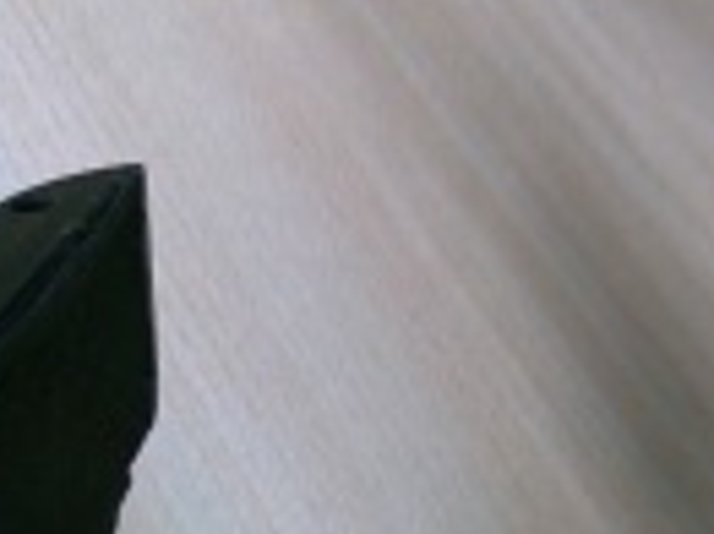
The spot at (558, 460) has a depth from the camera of sixteen centimetres.
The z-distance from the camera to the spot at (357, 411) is seventeen centimetres.
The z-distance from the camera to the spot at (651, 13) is sixteen centimetres.
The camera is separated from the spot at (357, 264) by seventeen centimetres.
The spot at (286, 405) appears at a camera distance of seventeen centimetres.
